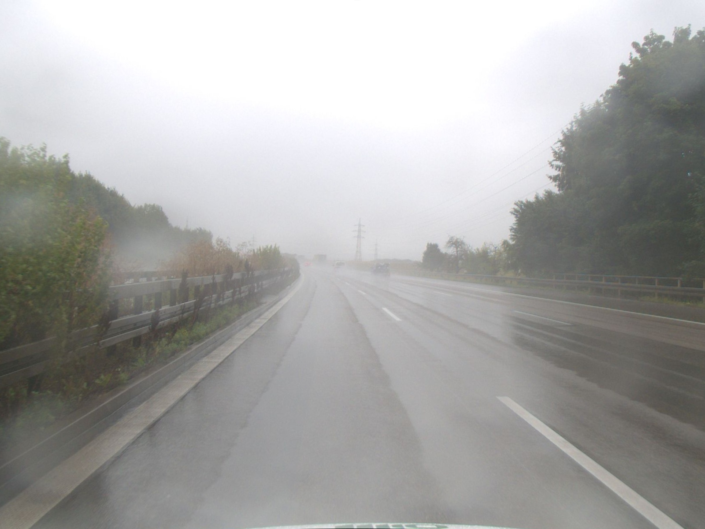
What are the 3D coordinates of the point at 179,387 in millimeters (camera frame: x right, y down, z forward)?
(-2136, 1451, 8795)

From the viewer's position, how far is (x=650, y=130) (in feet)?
134

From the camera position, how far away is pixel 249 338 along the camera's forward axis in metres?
15.0

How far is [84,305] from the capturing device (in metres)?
7.53

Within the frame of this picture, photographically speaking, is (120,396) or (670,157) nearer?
(120,396)

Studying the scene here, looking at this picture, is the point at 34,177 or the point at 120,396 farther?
the point at 120,396

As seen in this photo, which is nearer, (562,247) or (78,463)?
(78,463)

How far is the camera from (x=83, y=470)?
5249mm

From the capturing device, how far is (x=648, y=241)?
1694 inches

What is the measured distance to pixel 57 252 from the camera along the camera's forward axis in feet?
19.9

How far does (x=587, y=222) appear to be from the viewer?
2067 inches

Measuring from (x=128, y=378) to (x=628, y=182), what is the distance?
1514 inches

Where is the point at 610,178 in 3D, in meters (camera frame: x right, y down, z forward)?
(16.86, -5.32, 46.30)

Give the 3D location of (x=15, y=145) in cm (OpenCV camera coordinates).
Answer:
(-286, -96, 603)

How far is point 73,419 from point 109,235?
7.53 feet

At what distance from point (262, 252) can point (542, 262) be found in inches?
1054

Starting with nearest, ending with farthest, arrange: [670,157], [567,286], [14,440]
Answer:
[14,440], [670,157], [567,286]

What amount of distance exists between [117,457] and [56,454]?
0.50m

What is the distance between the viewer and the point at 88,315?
7784 millimetres

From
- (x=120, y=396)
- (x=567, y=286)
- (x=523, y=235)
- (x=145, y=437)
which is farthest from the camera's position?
(x=523, y=235)

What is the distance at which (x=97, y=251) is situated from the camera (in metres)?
7.48

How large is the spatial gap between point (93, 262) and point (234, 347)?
645 cm

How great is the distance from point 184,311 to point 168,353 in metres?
3.35
